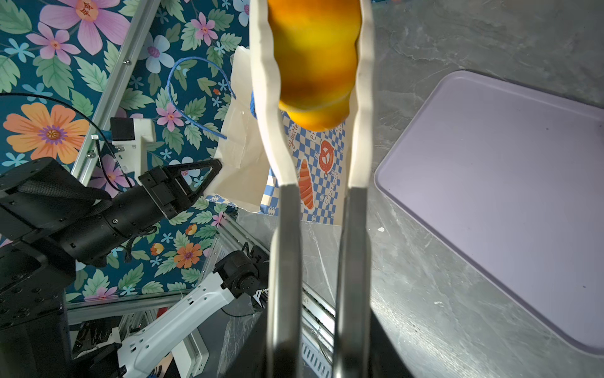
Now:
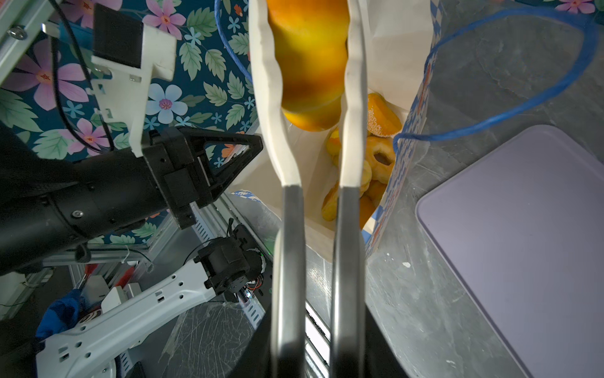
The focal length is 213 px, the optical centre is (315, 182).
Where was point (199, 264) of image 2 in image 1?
[216, 273]
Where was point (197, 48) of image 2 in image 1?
[195, 126]
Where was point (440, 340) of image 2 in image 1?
[424, 285]
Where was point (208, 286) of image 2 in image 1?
[223, 287]
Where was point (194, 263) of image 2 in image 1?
[213, 274]
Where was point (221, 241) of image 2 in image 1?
[232, 253]
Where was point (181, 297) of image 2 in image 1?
[205, 298]
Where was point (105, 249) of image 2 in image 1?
[166, 295]
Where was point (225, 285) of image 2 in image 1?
[238, 286]
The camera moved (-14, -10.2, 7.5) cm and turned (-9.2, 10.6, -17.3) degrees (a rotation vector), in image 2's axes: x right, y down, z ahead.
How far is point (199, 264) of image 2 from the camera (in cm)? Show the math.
Match in image 1: (216, 273)
Lens distortion: small
Corrected for the turn = (216, 273) rotated by (9.2, -10.6, 17.3) degrees = (149, 202)
Shift in y = 202 - 264 = -62 px
Pixels from centre = 202 - 182 = 20 px
Depth = (focal length * move down - pixels from centre * move ahead) / shift = (213 * (-10.2) - 20 * 7.5) / (-62) = (-2172.6 - 150) / (-62) = -2322.6 / (-62) = 37.5 cm
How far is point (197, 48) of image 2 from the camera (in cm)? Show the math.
Match in image 1: (195, 126)
Lens distortion: small, but non-square pixels can throw off triangulation
Depth ≈ 45.6 cm
